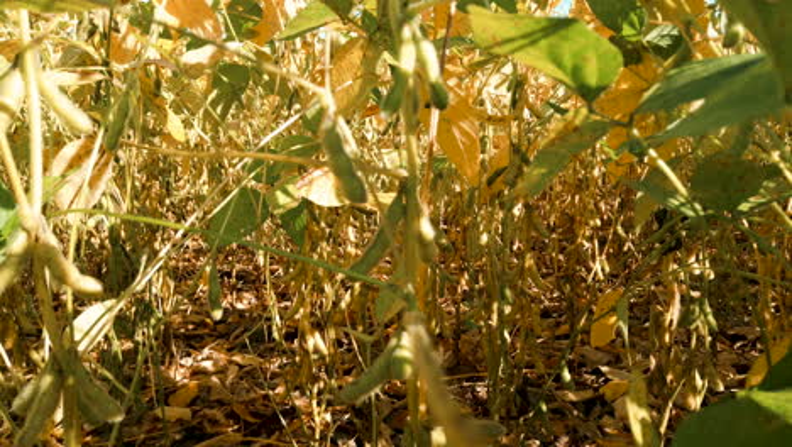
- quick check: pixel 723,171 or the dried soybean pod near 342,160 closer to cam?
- the dried soybean pod near 342,160
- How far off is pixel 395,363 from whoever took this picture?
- 59.3 cm
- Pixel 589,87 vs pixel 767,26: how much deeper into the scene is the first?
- 14.2 cm
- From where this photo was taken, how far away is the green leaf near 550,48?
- 64.5 cm
